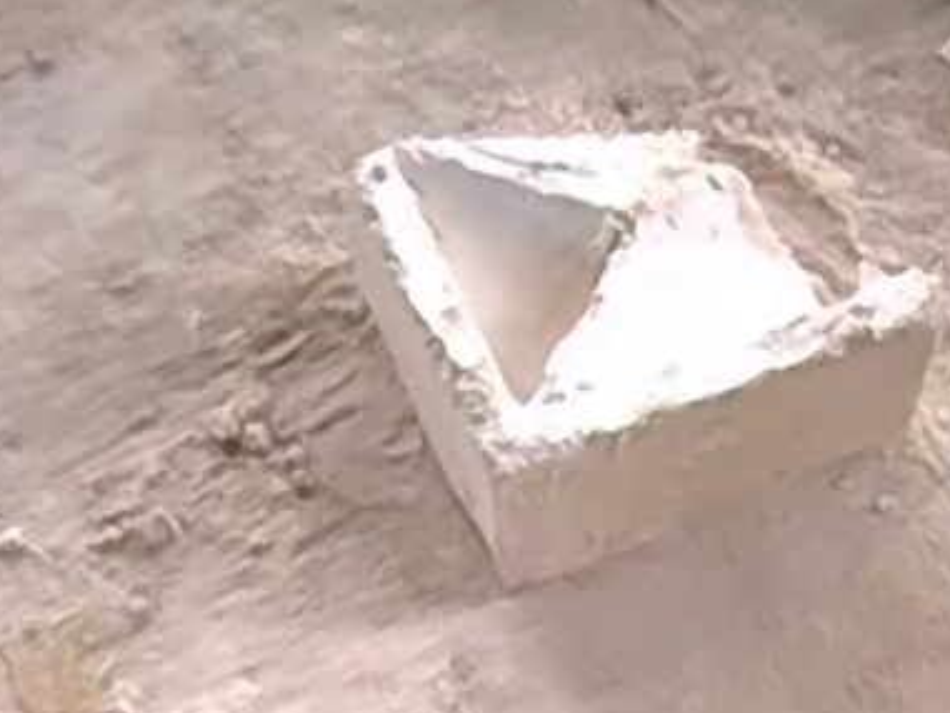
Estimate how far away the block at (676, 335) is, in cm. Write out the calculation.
Endpoints: (357, 280), (936, 284)
Actual span: about 25.0 cm
Span in the image = sqrt((936 - 357)^2 + (284 - 280)^2) = 579 px
Focal length: about 1600 px
Depth = focal length * actual span / span in the image = 1600 * 25.0 / 579 = 69.1 cm
